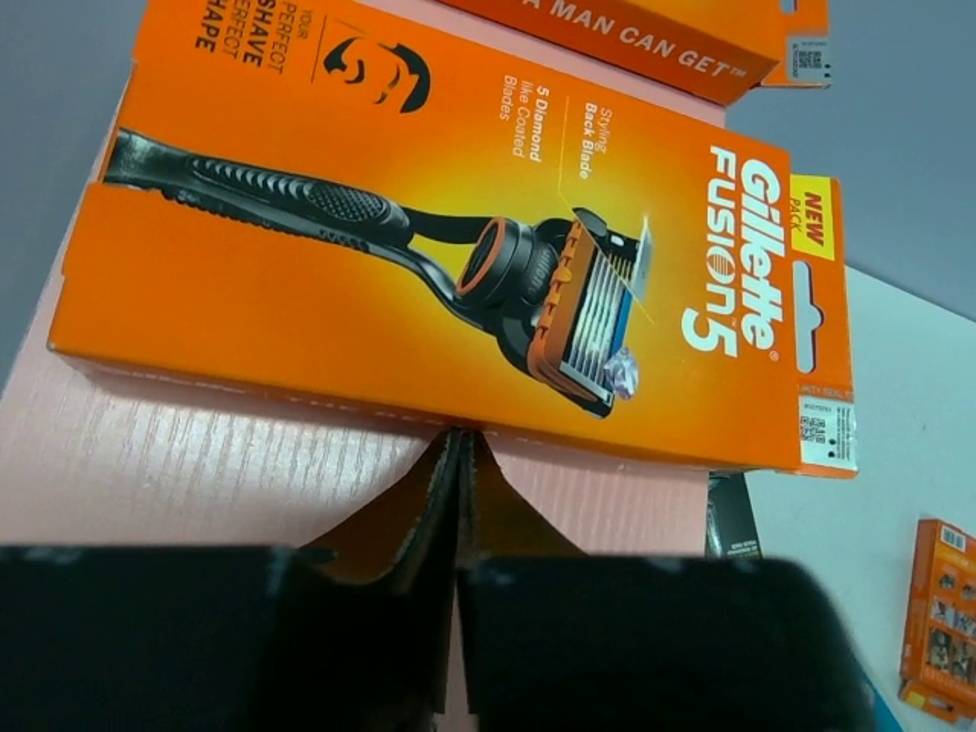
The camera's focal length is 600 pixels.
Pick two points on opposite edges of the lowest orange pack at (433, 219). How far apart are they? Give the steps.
Physical size: about 19.5 cm
Edge pixels: (104, 164), (843, 289)
Size in the image = sqrt((843 - 104)^2 + (289 - 164)^2) = 749 px
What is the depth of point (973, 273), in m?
0.707
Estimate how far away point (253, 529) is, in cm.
13.6
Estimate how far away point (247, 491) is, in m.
0.137
